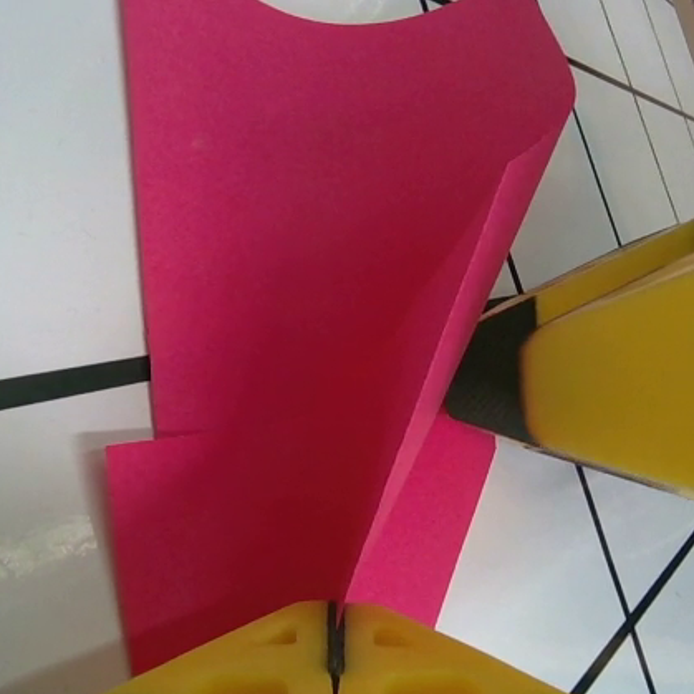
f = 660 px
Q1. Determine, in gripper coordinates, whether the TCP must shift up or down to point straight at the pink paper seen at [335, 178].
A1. Up.

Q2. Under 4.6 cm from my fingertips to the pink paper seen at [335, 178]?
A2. No.

